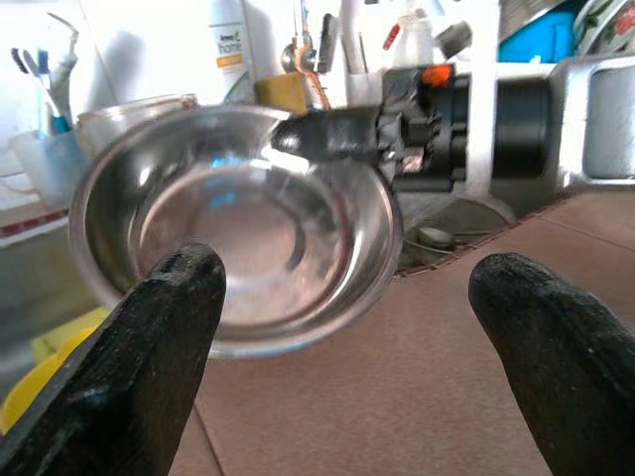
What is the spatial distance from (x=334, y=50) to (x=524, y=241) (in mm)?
388

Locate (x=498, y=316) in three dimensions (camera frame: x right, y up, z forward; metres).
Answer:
(0.039, -0.018, 0.089)

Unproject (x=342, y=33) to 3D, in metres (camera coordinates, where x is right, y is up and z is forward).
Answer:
(0.029, 0.280, 0.549)

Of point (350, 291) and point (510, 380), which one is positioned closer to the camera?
point (510, 380)

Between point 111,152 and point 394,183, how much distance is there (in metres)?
0.139

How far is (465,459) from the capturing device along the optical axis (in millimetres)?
156

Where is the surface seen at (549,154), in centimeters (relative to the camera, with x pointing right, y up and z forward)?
(9.8, 3.6, 17.1)

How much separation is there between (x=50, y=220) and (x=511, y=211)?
58.0cm

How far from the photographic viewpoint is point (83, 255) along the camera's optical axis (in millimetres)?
155

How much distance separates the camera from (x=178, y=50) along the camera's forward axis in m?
0.454

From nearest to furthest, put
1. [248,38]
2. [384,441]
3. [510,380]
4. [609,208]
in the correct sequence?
[510,380]
[384,441]
[609,208]
[248,38]

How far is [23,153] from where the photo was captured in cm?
41.7

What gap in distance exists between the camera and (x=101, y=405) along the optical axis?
0.179 ft

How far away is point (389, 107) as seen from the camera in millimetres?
180

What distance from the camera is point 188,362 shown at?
0.079 meters

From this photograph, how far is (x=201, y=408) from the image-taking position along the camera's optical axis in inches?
7.51

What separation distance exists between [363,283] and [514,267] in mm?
95

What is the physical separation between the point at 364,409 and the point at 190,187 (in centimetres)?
14.6

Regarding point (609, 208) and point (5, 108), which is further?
point (5, 108)

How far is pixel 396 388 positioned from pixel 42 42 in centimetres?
43.5

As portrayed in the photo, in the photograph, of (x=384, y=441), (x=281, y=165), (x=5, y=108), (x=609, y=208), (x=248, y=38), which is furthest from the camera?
(x=248, y=38)

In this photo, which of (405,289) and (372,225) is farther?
(405,289)

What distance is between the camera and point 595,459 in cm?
6.2
